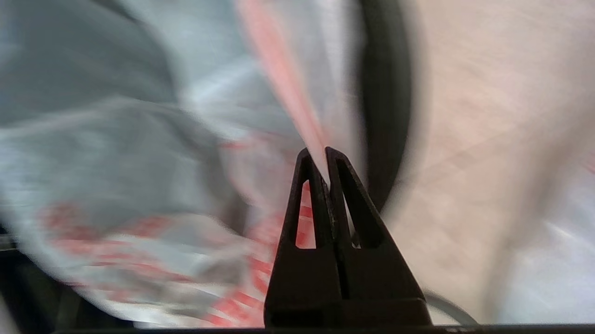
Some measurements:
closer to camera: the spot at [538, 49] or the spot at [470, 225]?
The spot at [538, 49].
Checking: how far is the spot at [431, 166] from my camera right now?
377 mm.
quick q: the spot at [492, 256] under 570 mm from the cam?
Yes.
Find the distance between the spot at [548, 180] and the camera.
345 mm.
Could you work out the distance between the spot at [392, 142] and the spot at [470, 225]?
145 mm.
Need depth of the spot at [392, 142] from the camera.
383 mm.
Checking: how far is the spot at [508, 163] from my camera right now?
353 mm.
